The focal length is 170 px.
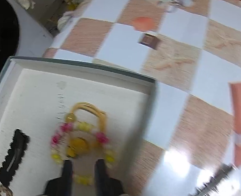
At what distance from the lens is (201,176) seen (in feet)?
0.50

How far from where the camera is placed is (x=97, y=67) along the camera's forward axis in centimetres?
18.3

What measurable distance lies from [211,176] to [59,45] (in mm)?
267

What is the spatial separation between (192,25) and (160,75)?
0.10 metres

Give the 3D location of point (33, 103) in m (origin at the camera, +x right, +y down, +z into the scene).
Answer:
(-0.118, 0.005, 0.218)

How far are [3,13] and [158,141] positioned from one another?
87.5cm

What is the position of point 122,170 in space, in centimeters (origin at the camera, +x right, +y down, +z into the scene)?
(0.4, 7.2, 16.7)

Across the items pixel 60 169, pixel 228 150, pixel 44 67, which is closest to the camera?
pixel 228 150

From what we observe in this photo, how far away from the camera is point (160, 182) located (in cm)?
15.9

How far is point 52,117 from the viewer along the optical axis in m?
0.20

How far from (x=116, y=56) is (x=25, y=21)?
2.724ft

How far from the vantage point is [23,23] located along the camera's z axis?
77.4cm

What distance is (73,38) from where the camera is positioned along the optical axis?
0.820ft

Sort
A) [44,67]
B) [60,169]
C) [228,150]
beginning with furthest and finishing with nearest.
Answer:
[44,67] → [60,169] → [228,150]

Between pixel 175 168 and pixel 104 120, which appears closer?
pixel 175 168

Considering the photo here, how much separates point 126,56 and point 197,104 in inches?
4.09

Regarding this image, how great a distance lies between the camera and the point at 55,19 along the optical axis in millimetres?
1161

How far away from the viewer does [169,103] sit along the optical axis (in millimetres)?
188

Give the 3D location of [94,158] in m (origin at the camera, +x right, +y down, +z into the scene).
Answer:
(-0.026, 0.064, 0.175)

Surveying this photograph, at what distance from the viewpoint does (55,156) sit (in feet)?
0.58

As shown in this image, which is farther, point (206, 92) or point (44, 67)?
point (44, 67)

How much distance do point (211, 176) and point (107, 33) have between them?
22.2 centimetres

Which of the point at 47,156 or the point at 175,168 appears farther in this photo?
the point at 47,156
